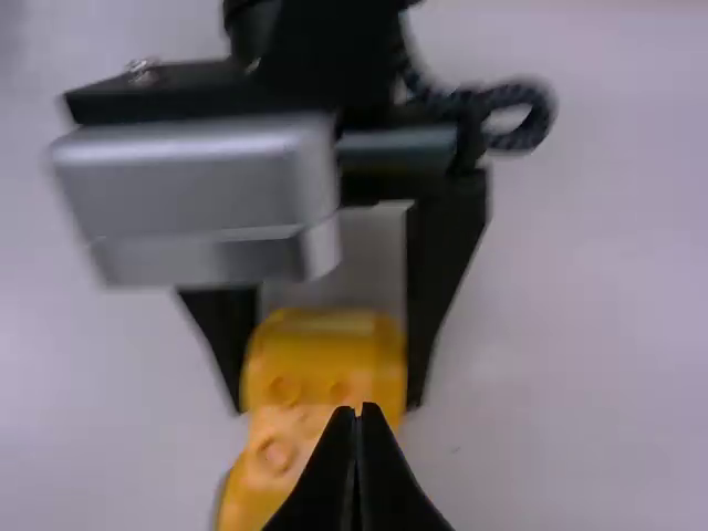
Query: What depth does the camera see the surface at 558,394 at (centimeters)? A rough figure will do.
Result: About 17 cm.
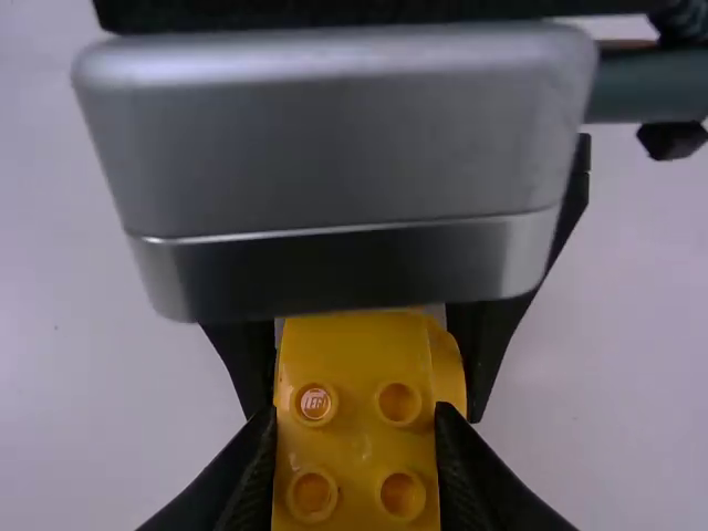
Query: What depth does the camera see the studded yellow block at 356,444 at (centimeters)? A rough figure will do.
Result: About 8 cm.
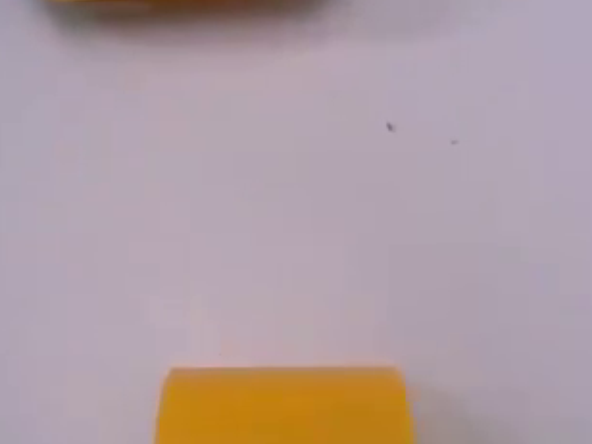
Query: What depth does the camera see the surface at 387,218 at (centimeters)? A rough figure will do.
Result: About 12 cm.
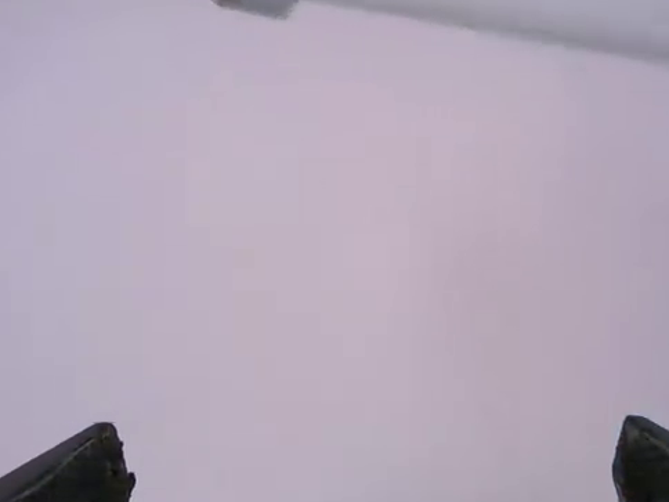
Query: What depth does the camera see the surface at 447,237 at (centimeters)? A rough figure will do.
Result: About 32 cm.
